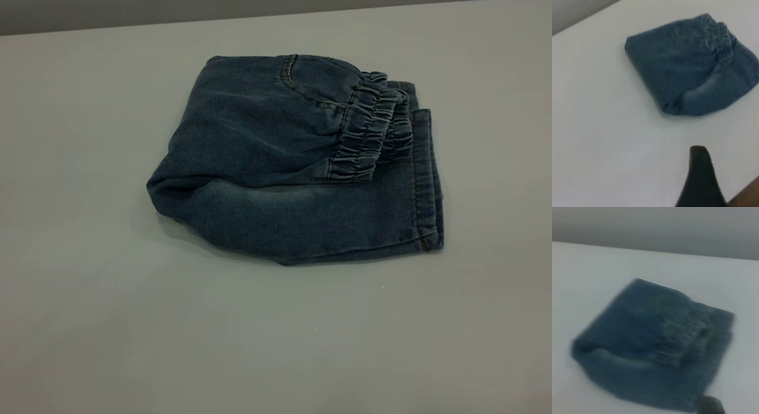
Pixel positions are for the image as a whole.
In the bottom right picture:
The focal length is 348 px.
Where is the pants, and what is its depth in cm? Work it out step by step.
Pixel: (649, 347)
Opposite edges: (593, 322), (716, 372)
Span in the image = √((716 - 593)² + (372 - 322)²) = 133 px
Real span ≈ 24.9 cm
Depth = focal length · real span / span in the image = 348 · 24.9 / 133 = 65.2 cm
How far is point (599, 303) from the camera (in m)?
0.778
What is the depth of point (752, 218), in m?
0.799
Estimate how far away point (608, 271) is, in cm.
85.4
